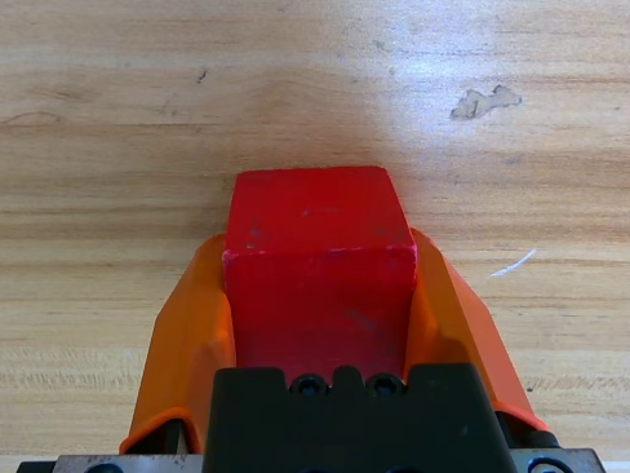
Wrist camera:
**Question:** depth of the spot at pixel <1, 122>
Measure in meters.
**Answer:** around 0.127 m

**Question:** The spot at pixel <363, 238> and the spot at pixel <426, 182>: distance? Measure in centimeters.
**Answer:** around 4.2 cm

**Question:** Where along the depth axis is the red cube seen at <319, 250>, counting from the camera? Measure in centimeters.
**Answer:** around 10.5 cm

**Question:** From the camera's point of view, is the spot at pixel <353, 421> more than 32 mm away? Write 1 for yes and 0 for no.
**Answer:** 1

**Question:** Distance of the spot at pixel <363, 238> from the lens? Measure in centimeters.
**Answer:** around 10.8 cm

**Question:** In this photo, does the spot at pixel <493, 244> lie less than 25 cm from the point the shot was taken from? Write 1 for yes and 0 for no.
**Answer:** 1

